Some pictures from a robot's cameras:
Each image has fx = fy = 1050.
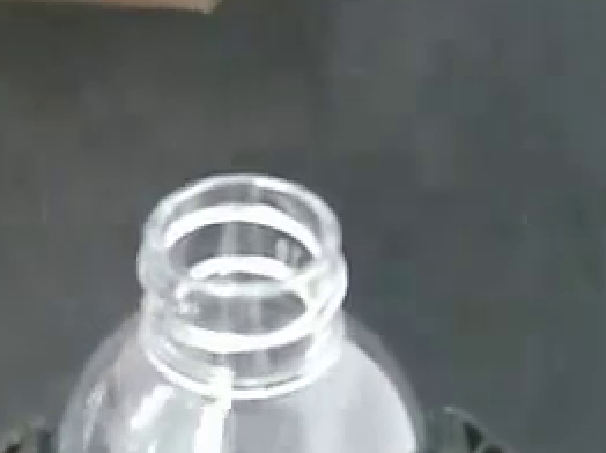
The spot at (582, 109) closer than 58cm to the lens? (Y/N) Y
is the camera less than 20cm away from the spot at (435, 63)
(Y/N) N
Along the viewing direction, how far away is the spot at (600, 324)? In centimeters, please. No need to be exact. 27cm
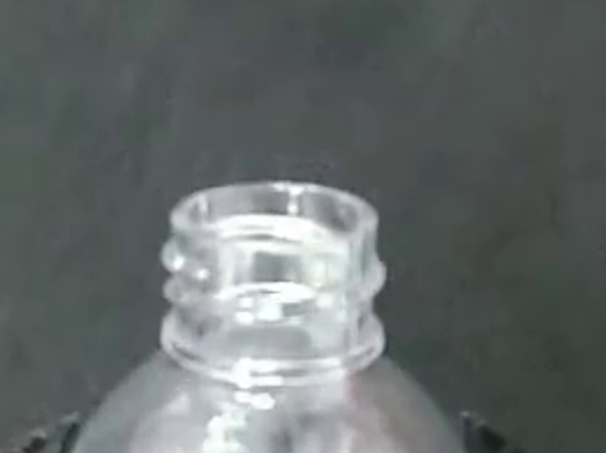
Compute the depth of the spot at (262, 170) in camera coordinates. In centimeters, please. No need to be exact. 16cm
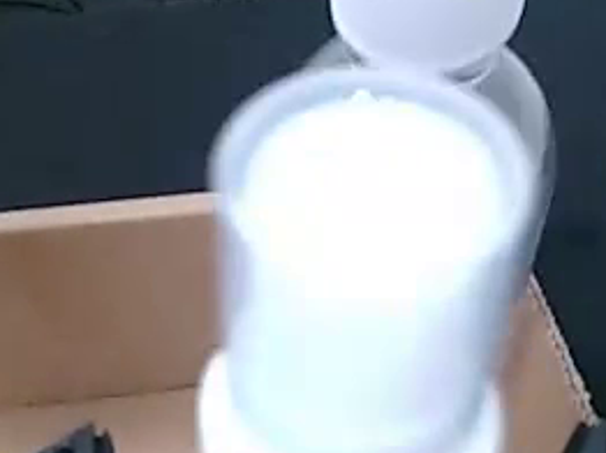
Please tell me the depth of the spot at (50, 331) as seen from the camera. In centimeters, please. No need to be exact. 20cm
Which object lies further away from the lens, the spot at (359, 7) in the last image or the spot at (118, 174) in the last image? the spot at (118, 174) in the last image
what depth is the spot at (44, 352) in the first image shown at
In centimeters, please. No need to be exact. 23cm
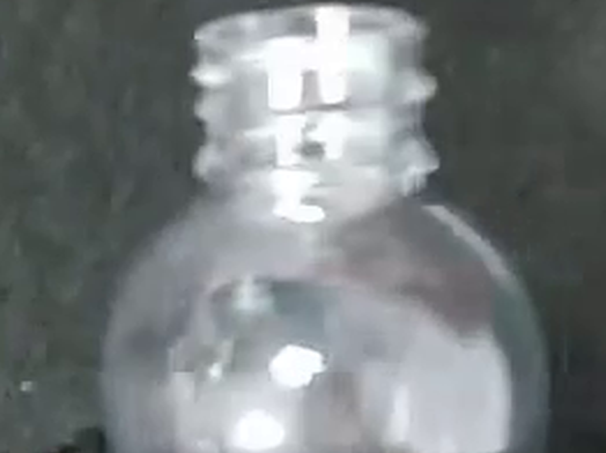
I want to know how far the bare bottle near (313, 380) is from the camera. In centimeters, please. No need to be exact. 11cm
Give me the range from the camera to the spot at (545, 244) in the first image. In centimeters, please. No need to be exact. 27cm
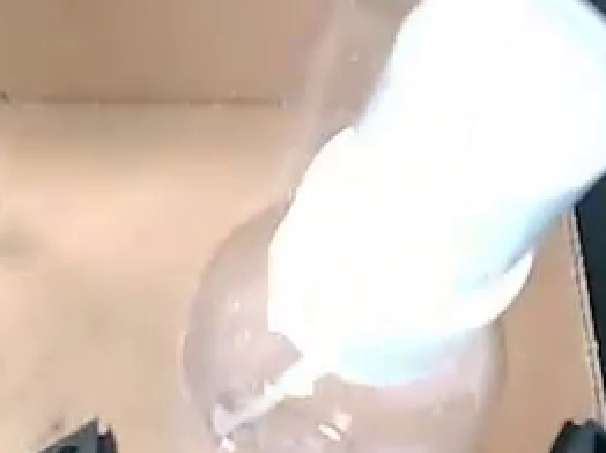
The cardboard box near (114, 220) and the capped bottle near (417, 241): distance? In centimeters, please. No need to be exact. 15cm
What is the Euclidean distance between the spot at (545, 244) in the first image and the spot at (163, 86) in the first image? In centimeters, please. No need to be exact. 10cm
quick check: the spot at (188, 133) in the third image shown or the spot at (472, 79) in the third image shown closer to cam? the spot at (472, 79) in the third image shown
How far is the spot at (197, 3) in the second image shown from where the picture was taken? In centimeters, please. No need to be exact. 15cm
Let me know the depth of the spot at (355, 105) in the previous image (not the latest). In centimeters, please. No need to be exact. 11cm
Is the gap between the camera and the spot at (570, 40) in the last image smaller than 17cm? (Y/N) Y
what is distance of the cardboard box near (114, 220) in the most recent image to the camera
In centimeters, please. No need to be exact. 23cm
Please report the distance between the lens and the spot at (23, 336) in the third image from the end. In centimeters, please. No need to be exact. 20cm
